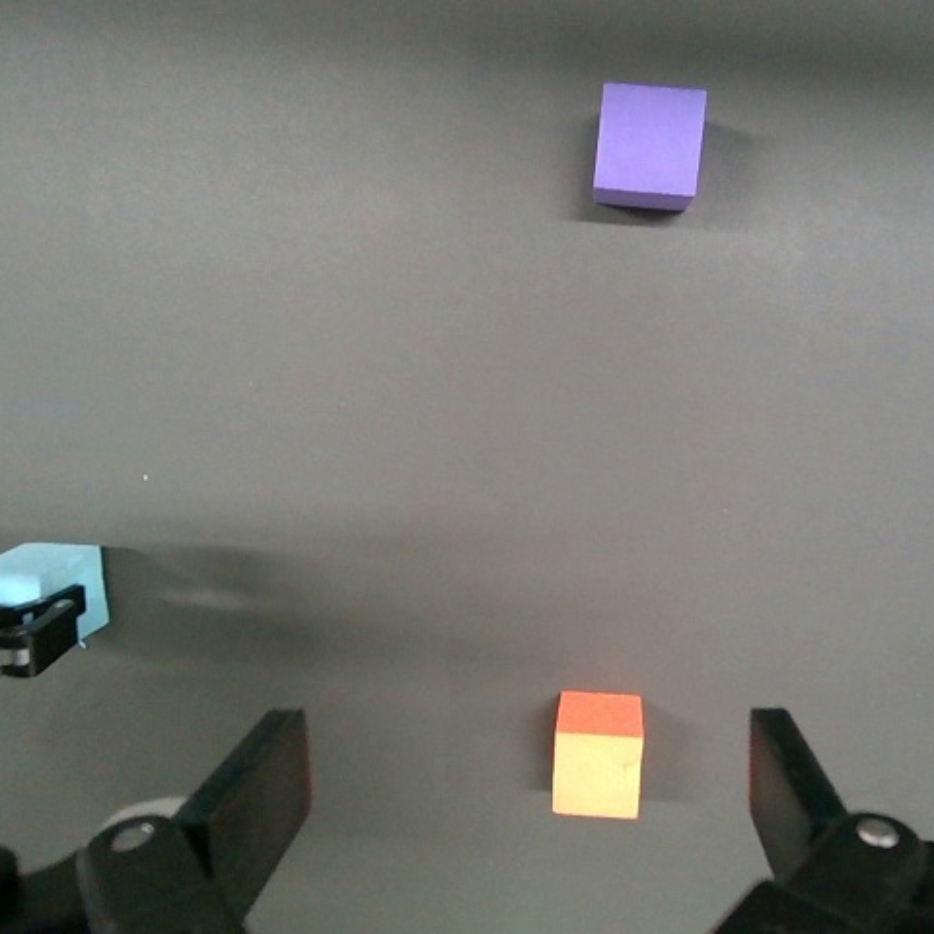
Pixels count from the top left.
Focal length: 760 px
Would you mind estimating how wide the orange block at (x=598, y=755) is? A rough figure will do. Roughly 61 millimeters.
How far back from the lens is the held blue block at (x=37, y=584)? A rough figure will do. Roughly 500 millimeters.
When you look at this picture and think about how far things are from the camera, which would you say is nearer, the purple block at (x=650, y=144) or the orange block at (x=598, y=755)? The purple block.
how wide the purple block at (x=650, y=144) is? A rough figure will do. Roughly 61 millimeters.
